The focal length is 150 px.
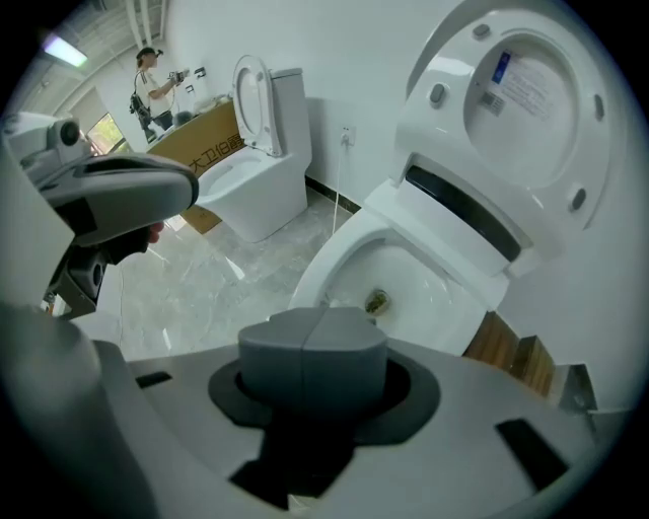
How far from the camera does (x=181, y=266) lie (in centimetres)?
81.8

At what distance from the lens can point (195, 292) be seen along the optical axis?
2.396ft

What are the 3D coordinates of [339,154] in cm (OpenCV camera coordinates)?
(7.4, -49.5, 65.1)

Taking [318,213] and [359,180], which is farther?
[318,213]

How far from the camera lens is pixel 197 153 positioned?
58.7 centimetres

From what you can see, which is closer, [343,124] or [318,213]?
[343,124]

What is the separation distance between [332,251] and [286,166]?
1.674 feet

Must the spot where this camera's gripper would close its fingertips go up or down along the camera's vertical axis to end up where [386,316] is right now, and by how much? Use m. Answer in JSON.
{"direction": "down", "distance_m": 0.142}

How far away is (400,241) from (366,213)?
5.14 inches

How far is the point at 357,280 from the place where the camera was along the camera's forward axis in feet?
1.485

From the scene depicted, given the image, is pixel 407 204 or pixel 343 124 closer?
pixel 407 204

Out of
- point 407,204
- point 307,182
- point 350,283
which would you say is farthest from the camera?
point 307,182

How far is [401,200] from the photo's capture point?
32.3 centimetres

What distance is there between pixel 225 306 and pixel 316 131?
0.989 m

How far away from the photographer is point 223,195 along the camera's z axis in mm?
501

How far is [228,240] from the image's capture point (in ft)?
2.884

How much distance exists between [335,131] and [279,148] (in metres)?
0.259

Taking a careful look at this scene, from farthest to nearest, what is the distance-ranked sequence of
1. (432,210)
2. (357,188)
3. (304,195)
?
1. (304,195)
2. (357,188)
3. (432,210)

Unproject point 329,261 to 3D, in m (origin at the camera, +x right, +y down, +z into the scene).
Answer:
(0.011, 0.007, 0.324)

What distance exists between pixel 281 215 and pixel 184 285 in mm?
761

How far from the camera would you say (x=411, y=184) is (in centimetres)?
28.9

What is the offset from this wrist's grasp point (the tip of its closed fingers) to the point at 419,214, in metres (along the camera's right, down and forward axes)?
(0.220, -0.150, 0.196)

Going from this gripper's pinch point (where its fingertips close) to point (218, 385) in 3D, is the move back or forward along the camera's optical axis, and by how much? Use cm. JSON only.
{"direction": "back", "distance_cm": 6.5}

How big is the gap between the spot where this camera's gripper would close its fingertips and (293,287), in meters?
0.634

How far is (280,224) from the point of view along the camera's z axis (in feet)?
2.839

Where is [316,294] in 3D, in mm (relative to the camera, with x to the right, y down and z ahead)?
(-13, 72, 293)

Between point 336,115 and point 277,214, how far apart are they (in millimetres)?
552
